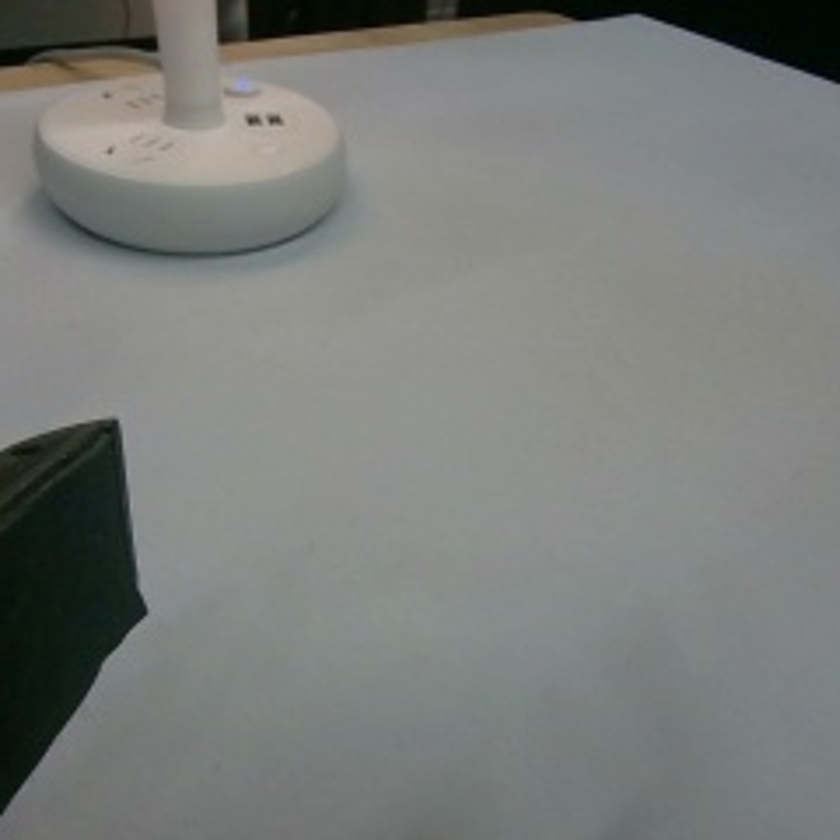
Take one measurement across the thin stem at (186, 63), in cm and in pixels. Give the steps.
Physical size ≈ 2.0 cm
Edges: (161, 66), (217, 61)
Size in the image = sqrt((217 - 161)^2 + (66 - 61)^2) = 56 px
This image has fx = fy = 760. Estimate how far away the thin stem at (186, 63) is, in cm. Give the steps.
Depth = focal length * physical size / size in the image = 760 * 2.0 / 56 = 27.1 cm
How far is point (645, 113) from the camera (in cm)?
46.1
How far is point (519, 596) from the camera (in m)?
0.184
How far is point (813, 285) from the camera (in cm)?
32.3
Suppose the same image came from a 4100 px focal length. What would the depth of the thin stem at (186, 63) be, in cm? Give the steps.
Depth = focal length * physical size / size in the image = 4100 * 2.0 / 56 = 146.4 cm
